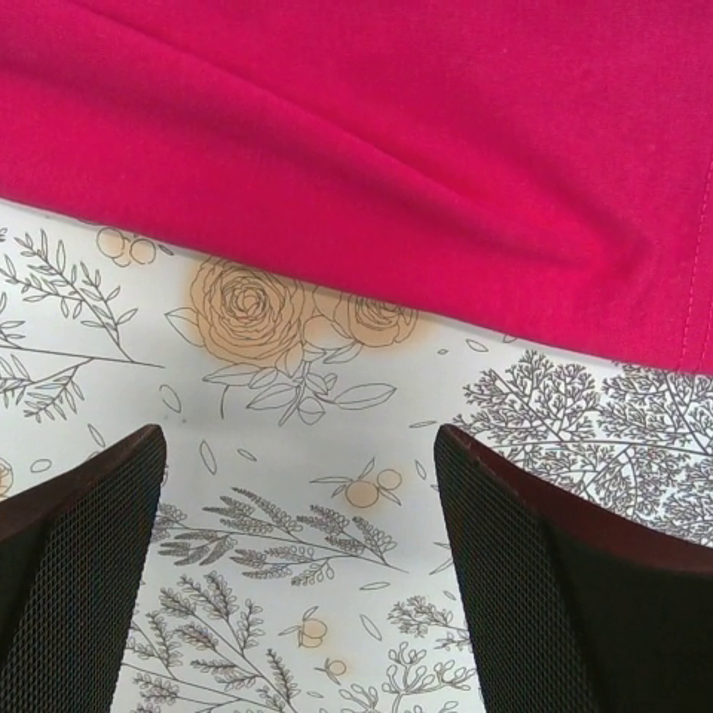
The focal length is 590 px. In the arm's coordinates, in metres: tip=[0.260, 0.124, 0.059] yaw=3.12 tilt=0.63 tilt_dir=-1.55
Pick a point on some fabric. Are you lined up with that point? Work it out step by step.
Fabric: at (548, 174)
Spot straight below the gripper: (304, 385)
Offset right in the picture ≈ 0.073 m
Offset up in the picture ≈ 0.068 m
Picture right, in the arm's axes = (cos(yaw), sin(yaw)) = (cos(3.12), sin(3.12)) = (-1.000, 0.022)
Picture up, in the arm's axes = (-sin(yaw), cos(yaw)) = (-0.022, -1.000)
Move = offset right * picture right + offset up * picture up = 0.073 * (-1.000, 0.022) + 0.068 * (-0.022, -1.000) = (-0.074, -0.066) m
Goal = tip + move = (0.260, 0.124) + (-0.074, -0.066) = (0.186, 0.058) m
Length of the move = sqrt((-0.074)^2 + (-0.066)^2) = 0.099 m
Lined up (within 0.02 m)? 0.099 >= 0.02, so no
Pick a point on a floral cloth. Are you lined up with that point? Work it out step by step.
Floral cloth: at (8, 337)
Spot straight below the gripper: (304, 385)
Offset right in the picture ≈ -0.099 m
Offset up in the picture ≈ 0.017 m
Picture right, in the arm's axes = (cos(yaw), sin(yaw)) = (cos(3.12), sin(3.12)) = (-1.000, 0.022)
Picture up, in the arm's axes = (-sin(yaw), cos(yaw)) = (-0.022, -1.000)
Move = offset right * picture right + offset up * picture up = -0.099 * (-1.000, 0.022) + 0.017 * (-0.022, -1.000) = (0.099, -0.019) m
Goal = tip + move = (0.260, 0.124) + (0.099, -0.019) = (0.359, 0.105) m
Length of the move = sqrt(0.099^2 + (-0.019)^2) = 0.101 m
Lined up (within 0.02 m)? 0.101 >= 0.02, so no
